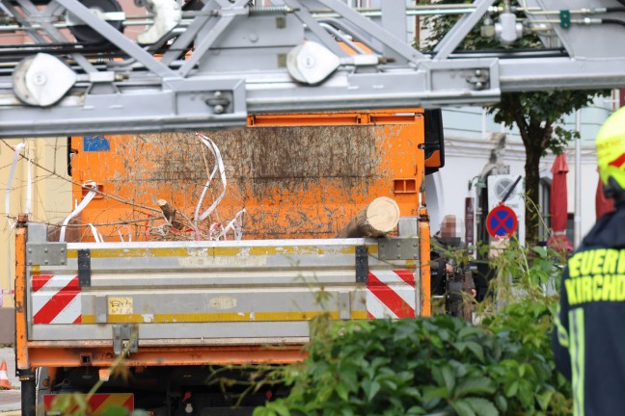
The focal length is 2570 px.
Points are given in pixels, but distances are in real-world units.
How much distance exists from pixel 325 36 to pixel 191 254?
16.5ft

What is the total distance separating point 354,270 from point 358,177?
2.53 m

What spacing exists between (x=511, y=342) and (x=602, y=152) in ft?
6.83

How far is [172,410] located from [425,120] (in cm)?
444

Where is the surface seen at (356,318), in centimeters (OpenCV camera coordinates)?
(23, 57, 1334)

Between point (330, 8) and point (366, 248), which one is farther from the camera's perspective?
point (366, 248)

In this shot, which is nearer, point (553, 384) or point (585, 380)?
point (585, 380)

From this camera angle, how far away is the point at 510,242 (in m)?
12.7

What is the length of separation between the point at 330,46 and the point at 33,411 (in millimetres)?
6464

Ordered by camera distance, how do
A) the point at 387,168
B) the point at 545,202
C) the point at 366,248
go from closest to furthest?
the point at 366,248 → the point at 387,168 → the point at 545,202

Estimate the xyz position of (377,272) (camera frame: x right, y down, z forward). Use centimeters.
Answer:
(34, 34, 1344)

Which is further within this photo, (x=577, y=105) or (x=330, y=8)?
(x=577, y=105)

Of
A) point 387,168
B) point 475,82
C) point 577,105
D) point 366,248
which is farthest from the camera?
point 577,105

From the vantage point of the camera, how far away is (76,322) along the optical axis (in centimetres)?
1354

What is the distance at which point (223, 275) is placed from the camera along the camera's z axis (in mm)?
13430

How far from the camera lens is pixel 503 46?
28.3 feet

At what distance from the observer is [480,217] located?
5575 cm

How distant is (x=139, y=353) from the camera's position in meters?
13.7

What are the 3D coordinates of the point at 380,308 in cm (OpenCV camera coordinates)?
(36, 53, 1348)

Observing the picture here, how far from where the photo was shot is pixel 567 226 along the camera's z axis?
69437 mm

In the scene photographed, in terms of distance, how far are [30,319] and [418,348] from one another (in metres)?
5.46

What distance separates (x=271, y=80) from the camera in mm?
8328

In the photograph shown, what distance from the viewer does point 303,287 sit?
44.0 feet
